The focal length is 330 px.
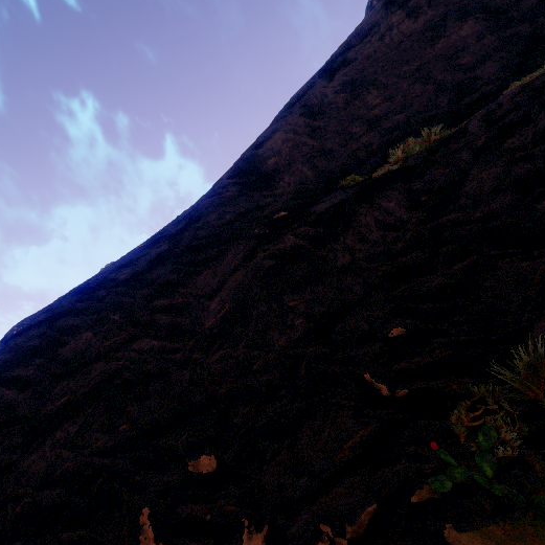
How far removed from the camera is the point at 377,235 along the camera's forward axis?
5930 millimetres

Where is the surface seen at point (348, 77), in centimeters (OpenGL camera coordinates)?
(251, 629, -1125)

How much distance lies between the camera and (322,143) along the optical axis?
1039 cm

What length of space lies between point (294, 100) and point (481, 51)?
5891 mm

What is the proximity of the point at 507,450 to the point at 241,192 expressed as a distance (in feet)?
27.9

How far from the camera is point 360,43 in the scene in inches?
468

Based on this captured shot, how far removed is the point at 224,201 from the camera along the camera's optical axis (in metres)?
9.72

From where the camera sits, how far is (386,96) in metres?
10.3

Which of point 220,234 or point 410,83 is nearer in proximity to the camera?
point 220,234

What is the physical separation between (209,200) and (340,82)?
5928 mm

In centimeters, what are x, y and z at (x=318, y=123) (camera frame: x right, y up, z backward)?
(146, 461, -1077)

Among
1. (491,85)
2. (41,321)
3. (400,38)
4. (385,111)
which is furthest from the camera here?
(400,38)

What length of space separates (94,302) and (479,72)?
11.3m

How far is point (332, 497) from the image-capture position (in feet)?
9.96

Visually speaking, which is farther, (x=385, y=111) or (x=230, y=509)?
(x=385, y=111)

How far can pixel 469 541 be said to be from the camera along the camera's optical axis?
2245 millimetres

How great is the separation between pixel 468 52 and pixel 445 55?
595 millimetres

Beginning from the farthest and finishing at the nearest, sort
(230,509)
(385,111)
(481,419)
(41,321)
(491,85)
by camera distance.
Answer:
1. (385,111)
2. (491,85)
3. (41,321)
4. (230,509)
5. (481,419)

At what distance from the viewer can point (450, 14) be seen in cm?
1018

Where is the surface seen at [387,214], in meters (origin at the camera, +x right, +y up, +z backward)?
(2.12, 1.04, -6.13)

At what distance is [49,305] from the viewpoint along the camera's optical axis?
861cm

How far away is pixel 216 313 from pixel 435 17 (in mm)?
11102

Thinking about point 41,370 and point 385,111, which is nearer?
point 41,370
